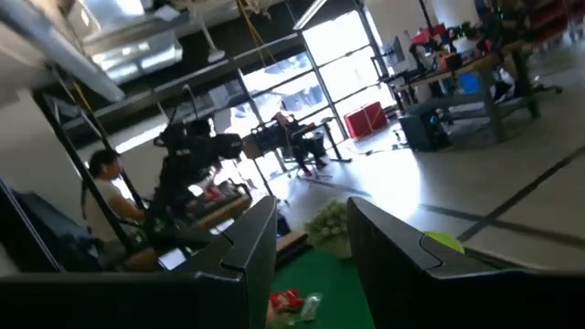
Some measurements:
Input: Depth reading at the spot at 192,86?
Output: ~14.2 feet
Input: Taking 6.9 feet as the threshold, is the spot at 114,60 beyond it from the camera? True or false?
Output: true
Input: Can you tell how far the spot at 205,16 is from the camera?
Output: ~13.1 feet
Input: Quick check: how far is the spot at 435,125 from the spot at 441,122?
Output: ~0.3 feet
Input: Tell me how far into the scene the spot at 435,125 sits, measured from the camera.
Output: ~11.3 feet
